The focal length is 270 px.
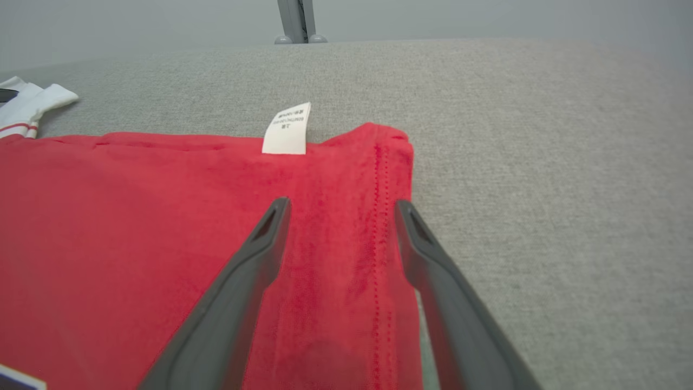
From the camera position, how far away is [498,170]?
15.0cm

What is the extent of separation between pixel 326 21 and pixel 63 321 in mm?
562

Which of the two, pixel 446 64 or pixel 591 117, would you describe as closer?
pixel 591 117

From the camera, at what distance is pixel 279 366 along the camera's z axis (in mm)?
100

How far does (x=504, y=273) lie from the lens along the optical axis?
117 mm

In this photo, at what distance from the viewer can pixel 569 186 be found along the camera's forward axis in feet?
0.47

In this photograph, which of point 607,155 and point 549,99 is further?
point 549,99

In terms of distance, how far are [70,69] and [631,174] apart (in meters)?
0.50

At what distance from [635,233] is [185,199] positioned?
234mm

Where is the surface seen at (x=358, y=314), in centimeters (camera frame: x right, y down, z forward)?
(0.5, 4.9, 10.5)

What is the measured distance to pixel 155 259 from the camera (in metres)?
0.13

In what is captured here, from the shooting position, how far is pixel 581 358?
0.10 metres

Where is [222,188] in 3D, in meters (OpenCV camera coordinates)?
(-0.068, -0.002, 0.146)

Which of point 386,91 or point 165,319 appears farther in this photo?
point 386,91

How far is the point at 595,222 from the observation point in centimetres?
13.0

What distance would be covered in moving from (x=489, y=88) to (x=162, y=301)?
245 millimetres

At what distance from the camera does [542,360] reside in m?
0.10
